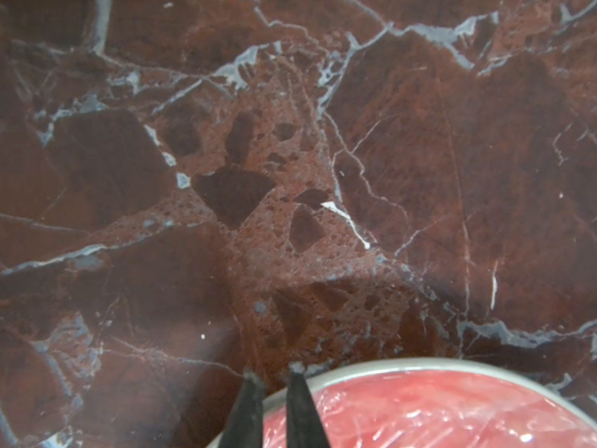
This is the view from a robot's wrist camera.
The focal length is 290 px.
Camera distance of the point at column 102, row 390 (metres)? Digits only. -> 0.118
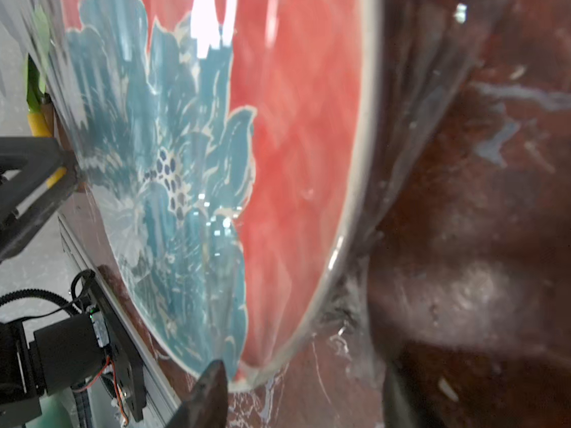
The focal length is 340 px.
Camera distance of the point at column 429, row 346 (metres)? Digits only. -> 0.088
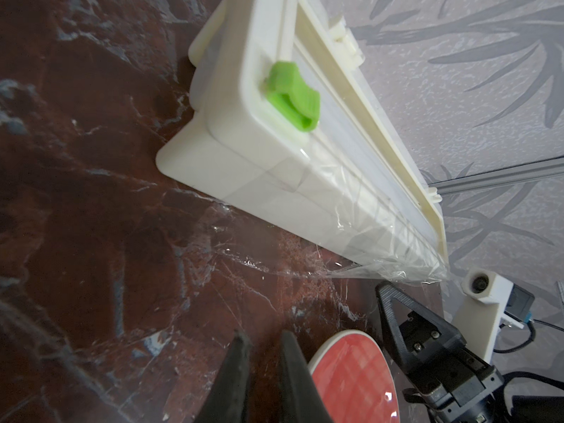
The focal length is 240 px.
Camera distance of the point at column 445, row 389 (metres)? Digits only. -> 0.228
